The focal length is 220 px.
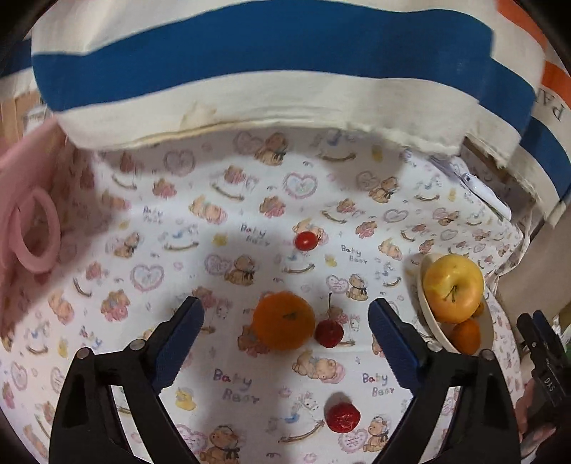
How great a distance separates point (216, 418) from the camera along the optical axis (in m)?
0.12

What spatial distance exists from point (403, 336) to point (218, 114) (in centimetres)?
17.1

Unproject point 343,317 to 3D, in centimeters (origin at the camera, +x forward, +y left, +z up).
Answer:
(20.9, -6.1, -8.1)

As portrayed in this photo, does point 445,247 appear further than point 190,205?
Yes

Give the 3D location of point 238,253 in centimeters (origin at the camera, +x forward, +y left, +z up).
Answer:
(23.2, 4.9, -1.6)

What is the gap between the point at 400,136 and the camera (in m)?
0.11

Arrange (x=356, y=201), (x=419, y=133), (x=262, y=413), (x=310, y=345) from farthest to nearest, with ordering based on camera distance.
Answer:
(x=356, y=201) → (x=310, y=345) → (x=262, y=413) → (x=419, y=133)

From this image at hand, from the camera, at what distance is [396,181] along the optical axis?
218mm

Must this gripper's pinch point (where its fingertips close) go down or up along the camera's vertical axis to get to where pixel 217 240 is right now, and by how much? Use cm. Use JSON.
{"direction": "up", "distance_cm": 3.2}

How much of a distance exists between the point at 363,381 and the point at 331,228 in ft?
0.62

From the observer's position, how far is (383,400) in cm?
14.9

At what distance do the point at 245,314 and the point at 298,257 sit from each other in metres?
0.10

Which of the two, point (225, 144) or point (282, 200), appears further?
point (282, 200)

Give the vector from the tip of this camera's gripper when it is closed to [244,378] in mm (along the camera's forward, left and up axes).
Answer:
(15, 30, -75)

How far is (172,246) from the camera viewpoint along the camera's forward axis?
0.701ft

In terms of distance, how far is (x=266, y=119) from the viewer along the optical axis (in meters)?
0.14

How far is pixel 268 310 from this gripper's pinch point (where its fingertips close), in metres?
0.04

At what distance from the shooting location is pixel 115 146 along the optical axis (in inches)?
4.94

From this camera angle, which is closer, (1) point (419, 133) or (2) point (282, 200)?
(1) point (419, 133)

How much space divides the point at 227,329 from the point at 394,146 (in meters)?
0.19

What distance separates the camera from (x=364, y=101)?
12.5 centimetres

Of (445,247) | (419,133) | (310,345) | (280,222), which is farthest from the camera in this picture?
(445,247)

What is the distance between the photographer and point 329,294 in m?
0.23

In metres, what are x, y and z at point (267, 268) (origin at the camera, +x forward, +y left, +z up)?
(0.229, 0.017, -0.032)

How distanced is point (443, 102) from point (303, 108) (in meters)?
0.10

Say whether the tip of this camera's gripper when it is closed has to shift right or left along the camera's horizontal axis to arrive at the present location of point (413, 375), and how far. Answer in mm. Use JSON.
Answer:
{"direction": "right", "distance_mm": 46}

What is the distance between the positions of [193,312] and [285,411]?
114 mm
